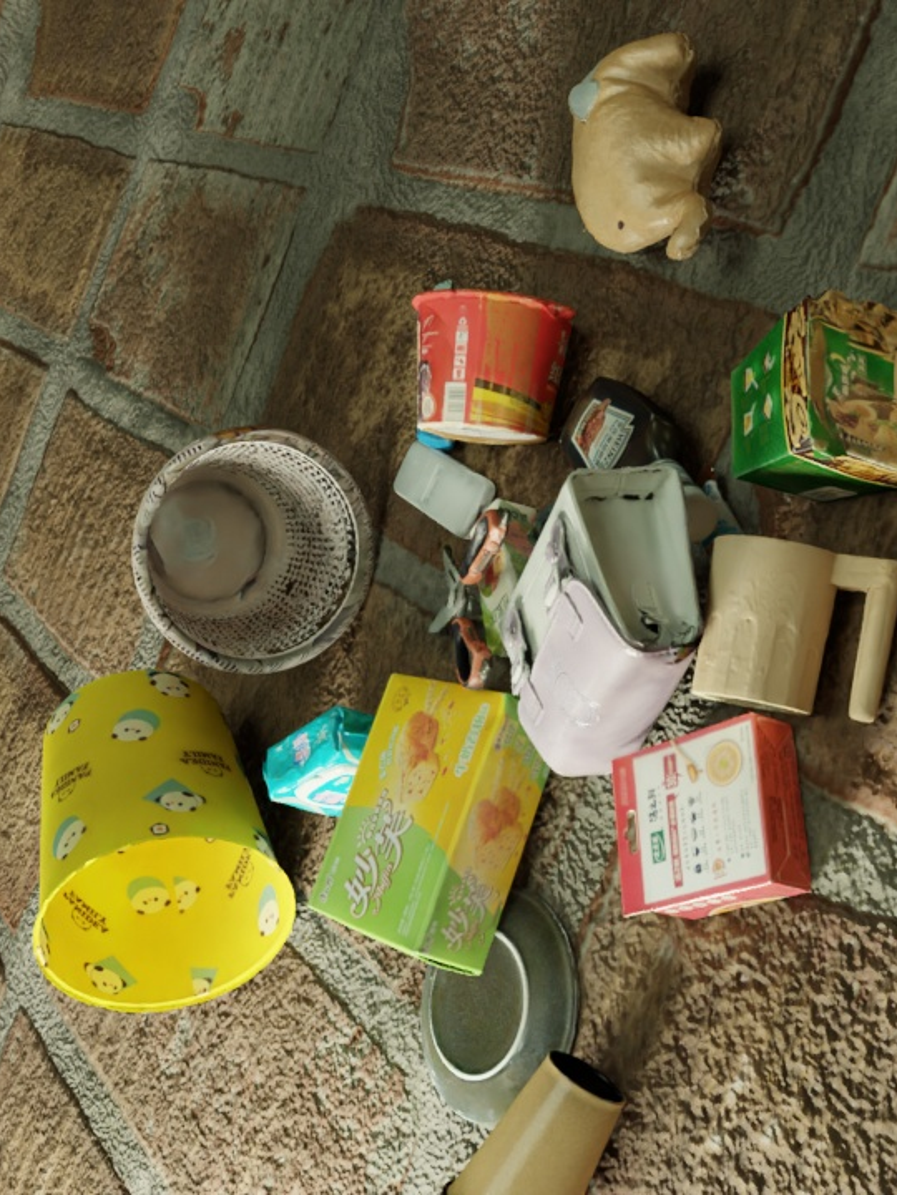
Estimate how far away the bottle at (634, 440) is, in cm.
112.1
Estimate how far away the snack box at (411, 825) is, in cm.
119.7
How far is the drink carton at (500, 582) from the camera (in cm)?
122.7
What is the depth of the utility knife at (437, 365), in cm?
140.3
